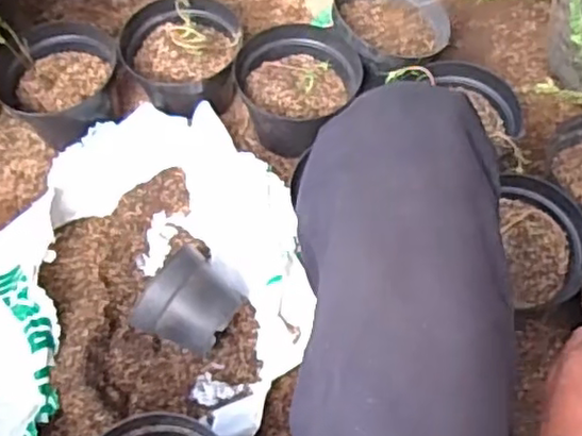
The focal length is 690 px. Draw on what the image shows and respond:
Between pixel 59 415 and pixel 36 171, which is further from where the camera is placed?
pixel 36 171

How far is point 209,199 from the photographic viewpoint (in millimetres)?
952

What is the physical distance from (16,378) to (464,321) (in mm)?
563

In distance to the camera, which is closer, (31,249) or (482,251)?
(482,251)

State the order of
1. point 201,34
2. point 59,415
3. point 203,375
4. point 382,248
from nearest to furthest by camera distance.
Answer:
point 382,248, point 59,415, point 203,375, point 201,34

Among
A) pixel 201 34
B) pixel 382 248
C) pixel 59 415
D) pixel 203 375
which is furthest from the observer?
pixel 201 34

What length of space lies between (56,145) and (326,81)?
1.264 ft

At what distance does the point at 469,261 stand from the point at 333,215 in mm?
87

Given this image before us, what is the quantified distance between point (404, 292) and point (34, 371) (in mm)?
527

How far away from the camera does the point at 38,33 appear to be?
43.47 inches

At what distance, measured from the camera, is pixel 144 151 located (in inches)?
37.88

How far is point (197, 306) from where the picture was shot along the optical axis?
0.800 meters

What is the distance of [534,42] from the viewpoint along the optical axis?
1.111 m

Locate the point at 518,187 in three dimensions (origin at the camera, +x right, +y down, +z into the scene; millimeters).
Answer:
(285, -38, 871)

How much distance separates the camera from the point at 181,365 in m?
0.852

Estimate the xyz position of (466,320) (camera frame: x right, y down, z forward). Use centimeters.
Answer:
(10.3, 6.0, 40.9)

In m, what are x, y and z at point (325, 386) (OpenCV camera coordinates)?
(0.022, 0.108, 0.444)

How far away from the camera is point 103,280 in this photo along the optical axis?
2.863ft

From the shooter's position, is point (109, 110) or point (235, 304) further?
point (109, 110)

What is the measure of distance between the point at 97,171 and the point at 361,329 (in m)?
0.629

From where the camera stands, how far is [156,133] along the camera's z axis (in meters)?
0.959

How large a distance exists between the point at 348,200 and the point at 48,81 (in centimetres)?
68.1

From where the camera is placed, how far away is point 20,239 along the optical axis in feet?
2.869
